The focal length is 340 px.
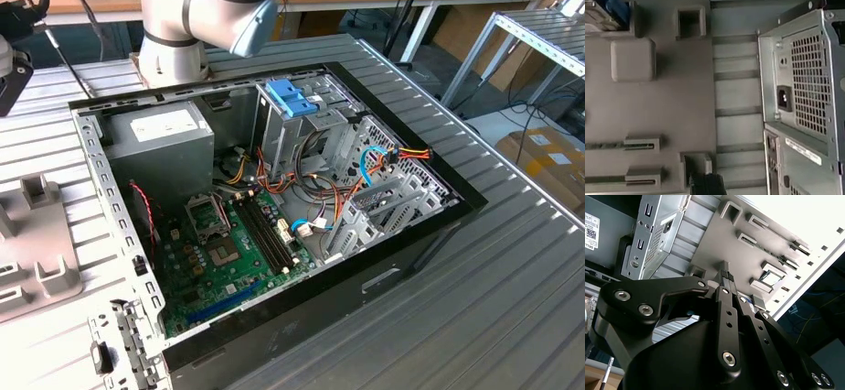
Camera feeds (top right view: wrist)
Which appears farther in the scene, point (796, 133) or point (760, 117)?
point (760, 117)

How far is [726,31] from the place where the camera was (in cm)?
36.8

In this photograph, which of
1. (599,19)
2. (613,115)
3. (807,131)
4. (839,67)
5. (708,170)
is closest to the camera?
(839,67)

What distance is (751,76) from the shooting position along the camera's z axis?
0.38 metres

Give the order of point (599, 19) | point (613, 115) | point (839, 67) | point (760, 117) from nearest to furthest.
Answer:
point (839, 67)
point (599, 19)
point (613, 115)
point (760, 117)

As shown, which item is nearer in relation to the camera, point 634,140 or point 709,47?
point 634,140

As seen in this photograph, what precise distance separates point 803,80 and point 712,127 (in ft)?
0.40

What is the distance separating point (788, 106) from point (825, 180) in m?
0.11

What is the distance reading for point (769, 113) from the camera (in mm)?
368

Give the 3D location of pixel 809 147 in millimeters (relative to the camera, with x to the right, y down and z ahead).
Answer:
(66, 35, 251)

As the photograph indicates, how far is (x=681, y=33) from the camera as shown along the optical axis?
34.6 centimetres

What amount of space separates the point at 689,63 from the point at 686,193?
141mm

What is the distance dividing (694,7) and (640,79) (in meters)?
0.13

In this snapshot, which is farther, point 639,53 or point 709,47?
point 709,47

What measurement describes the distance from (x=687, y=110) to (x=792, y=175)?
0.418ft

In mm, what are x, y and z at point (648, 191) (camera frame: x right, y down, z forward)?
(-72, 102, 371)

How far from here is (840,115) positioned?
0.21m

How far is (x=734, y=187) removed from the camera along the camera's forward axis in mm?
382

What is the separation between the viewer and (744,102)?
37.6 centimetres

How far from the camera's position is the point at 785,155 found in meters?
0.31

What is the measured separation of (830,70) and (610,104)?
0.769 ft

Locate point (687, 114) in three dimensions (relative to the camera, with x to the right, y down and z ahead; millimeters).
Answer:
(-30, 17, 364)

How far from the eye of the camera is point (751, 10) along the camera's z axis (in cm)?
37.0
